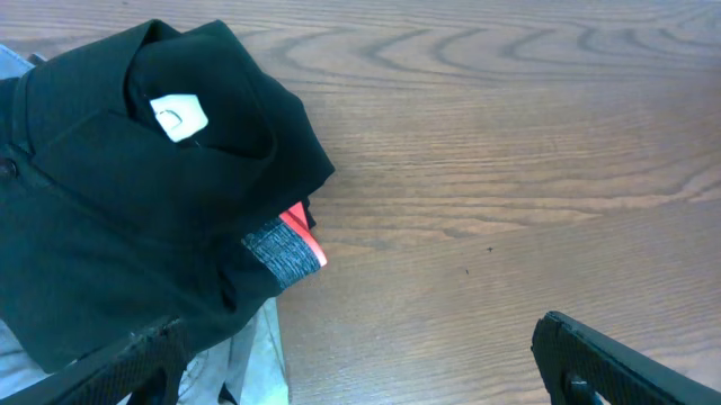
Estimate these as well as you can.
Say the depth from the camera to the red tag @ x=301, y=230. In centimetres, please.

29.7 cm

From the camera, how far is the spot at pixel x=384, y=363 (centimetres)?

34.1 cm

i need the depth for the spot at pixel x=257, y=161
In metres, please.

0.250 m

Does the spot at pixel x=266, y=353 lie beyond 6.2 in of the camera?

Yes

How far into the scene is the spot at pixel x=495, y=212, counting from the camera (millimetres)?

416 mm

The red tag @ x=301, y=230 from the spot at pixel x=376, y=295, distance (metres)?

0.114 m

